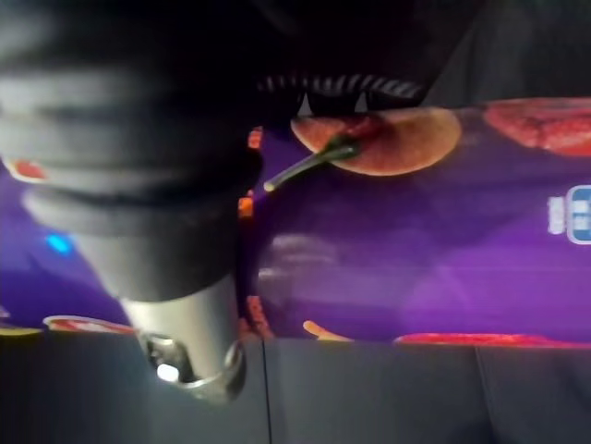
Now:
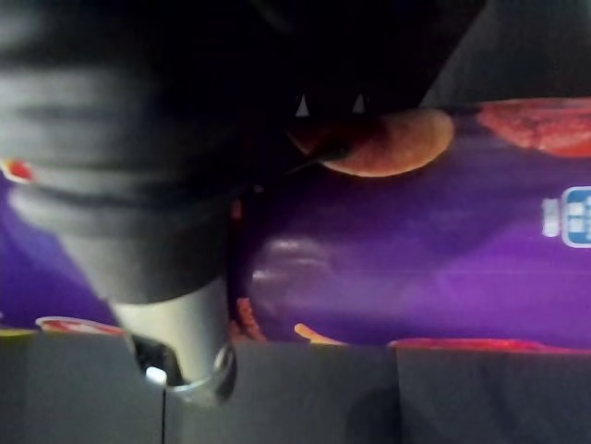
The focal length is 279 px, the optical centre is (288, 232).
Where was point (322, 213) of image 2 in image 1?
moved
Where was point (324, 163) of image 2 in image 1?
moved
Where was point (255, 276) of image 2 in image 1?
moved
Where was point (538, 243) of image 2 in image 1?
moved
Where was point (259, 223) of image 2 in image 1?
moved
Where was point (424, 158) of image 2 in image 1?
moved
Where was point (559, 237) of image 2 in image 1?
moved
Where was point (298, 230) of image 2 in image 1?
moved
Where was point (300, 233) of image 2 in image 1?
moved
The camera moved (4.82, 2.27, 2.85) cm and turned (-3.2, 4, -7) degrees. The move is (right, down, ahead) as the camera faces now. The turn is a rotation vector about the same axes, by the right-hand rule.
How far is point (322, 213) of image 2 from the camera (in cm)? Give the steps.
Same point in image 1: it moved, so can't triangulate
Depth ≈ 7.0 cm
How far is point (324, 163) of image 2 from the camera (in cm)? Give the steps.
Same point in image 1: it moved, so can't triangulate
Depth ≈ 7.2 cm
